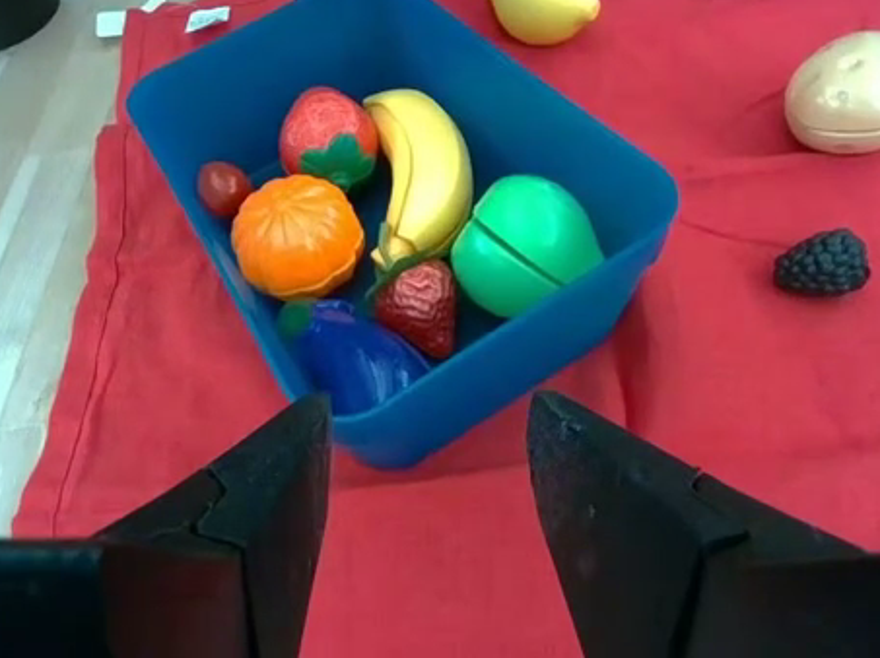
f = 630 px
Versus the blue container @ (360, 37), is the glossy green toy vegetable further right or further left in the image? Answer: right
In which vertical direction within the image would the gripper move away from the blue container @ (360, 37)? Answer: down
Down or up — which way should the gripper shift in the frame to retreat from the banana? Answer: down
